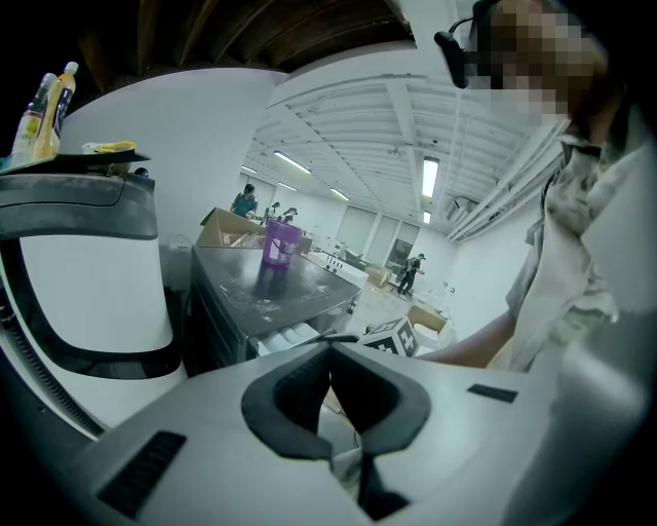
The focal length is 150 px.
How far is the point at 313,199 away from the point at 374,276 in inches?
125.87

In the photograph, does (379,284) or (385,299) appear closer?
(385,299)

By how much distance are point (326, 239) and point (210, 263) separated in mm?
4477

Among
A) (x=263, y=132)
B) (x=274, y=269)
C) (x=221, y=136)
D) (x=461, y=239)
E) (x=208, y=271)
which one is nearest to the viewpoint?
(x=208, y=271)

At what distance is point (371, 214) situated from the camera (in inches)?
182.88

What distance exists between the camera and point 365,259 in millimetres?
4799

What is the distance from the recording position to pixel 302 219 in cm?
497.3

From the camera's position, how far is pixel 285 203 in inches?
198.89

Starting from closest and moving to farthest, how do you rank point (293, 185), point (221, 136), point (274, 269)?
point (274, 269) < point (221, 136) < point (293, 185)

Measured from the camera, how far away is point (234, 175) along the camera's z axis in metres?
1.337

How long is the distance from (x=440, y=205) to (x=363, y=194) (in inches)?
87.87

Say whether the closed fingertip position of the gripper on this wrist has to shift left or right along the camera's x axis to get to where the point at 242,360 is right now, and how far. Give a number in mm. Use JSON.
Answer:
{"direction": "left", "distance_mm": 188}

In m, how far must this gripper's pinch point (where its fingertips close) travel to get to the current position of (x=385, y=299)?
4.164

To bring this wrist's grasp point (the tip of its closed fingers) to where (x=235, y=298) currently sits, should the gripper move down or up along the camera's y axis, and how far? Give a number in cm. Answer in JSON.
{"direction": "down", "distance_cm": 3.0}

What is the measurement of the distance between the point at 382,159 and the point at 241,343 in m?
3.461

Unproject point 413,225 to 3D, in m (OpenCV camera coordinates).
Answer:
(2.712, -1.243, 4.469)

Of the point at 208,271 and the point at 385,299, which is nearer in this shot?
the point at 208,271

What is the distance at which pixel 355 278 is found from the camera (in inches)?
124.66

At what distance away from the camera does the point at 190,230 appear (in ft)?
3.836

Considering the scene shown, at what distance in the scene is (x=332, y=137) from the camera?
243.4 cm

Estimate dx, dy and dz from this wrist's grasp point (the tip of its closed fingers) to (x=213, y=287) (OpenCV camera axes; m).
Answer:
(-0.303, 0.005, 0.235)

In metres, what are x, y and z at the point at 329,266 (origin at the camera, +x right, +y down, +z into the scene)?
(0.034, 0.045, 3.544)

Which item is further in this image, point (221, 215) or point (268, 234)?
point (221, 215)

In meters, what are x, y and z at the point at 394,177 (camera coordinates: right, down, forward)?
(1.505, -1.964, 3.048)

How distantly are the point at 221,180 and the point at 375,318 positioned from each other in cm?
307.5

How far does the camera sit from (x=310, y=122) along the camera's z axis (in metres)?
2.148

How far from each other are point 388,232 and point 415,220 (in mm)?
949
